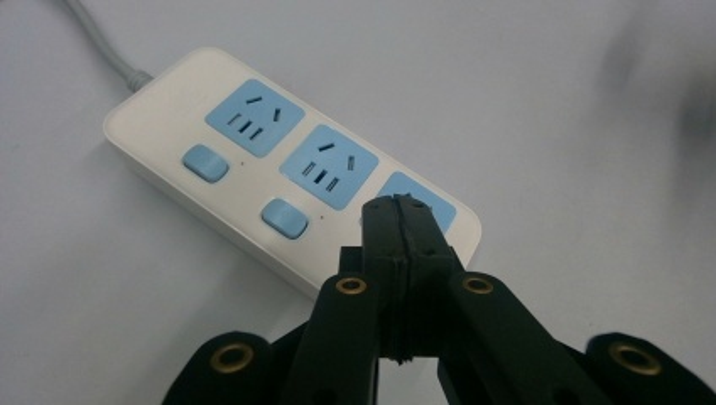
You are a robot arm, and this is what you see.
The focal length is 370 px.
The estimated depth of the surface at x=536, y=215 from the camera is 21.0 centimeters.
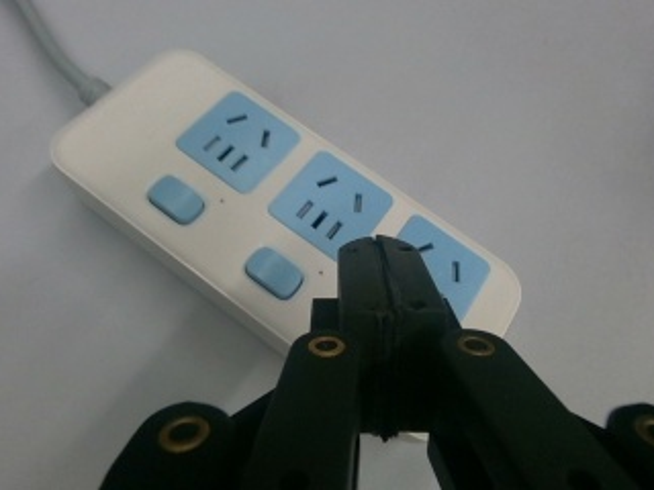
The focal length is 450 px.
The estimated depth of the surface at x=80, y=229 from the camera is 17.3 centimeters.
